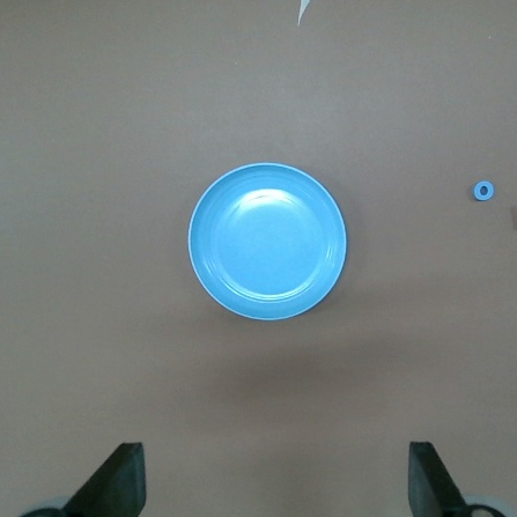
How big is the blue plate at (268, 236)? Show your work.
Physical size ~ 19.6 cm
Edges: (267, 163), (267, 319)
Size in pixels = 319 - 163 = 156 px
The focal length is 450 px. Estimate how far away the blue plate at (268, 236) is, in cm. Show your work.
Depth = focal length * physical size / size in pixels = 450 * 19.6 / 156 = 56.5 cm
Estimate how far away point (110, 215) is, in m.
0.57
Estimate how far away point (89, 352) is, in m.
0.61
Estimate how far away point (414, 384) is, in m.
0.62
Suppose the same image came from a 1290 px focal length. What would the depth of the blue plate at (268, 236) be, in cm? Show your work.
Depth = focal length * physical size / size in pixels = 1290 * 19.6 / 156 = 162.1 cm
